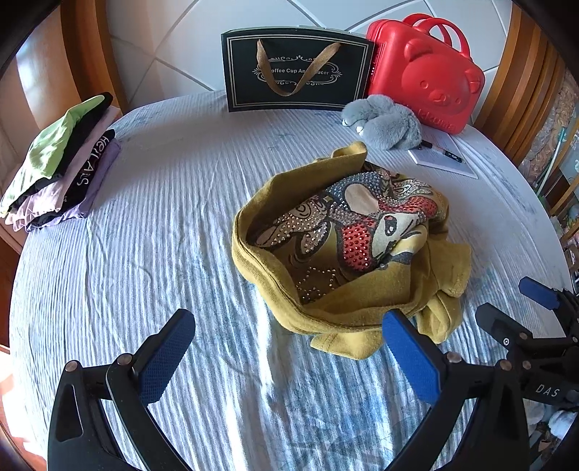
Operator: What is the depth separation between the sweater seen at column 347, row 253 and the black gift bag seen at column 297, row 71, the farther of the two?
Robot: Roughly 0.170m
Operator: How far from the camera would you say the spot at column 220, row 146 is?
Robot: Roughly 0.326m
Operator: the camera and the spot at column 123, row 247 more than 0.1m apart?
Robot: Yes
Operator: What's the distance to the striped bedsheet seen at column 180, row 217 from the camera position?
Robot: Roughly 0.253m
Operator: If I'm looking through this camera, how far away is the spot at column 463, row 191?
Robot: Roughly 0.307m
